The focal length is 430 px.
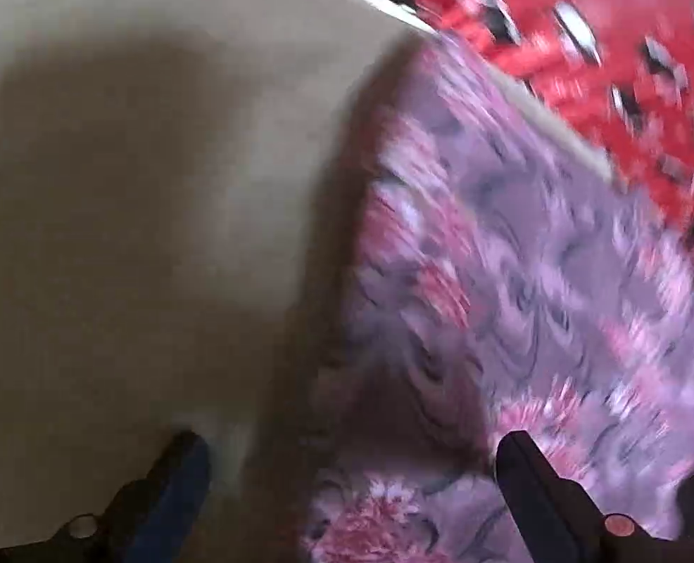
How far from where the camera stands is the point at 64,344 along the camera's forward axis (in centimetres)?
7.6

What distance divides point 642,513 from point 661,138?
0.944 ft

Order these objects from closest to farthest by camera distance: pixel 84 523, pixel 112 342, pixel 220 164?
pixel 84 523, pixel 112 342, pixel 220 164

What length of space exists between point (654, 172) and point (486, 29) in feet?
0.65

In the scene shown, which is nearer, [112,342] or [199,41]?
[112,342]

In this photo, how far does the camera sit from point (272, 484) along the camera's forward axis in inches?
3.55

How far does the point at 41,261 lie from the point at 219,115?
5.7 centimetres

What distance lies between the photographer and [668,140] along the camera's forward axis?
27.3cm

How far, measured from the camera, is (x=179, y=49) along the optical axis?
10.4 centimetres

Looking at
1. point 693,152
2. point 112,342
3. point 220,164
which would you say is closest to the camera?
point 112,342

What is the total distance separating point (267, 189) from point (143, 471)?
2.87 inches

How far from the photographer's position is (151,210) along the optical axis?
0.09m

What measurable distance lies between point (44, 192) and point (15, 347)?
35 mm

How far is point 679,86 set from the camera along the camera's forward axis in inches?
8.94

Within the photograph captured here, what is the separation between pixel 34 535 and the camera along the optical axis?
0.199 ft

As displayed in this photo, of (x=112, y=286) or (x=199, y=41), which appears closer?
(x=112, y=286)

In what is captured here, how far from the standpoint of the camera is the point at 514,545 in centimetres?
10.3

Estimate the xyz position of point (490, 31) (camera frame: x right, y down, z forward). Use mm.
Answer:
(98, -178, 257)

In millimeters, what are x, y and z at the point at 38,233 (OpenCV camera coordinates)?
(-68, -12, 78)

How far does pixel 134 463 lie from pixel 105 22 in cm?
11.7

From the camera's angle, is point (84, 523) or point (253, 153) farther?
point (253, 153)

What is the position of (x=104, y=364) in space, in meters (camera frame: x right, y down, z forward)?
(-0.051, 0.016, 0.080)

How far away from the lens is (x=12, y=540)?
5.7cm
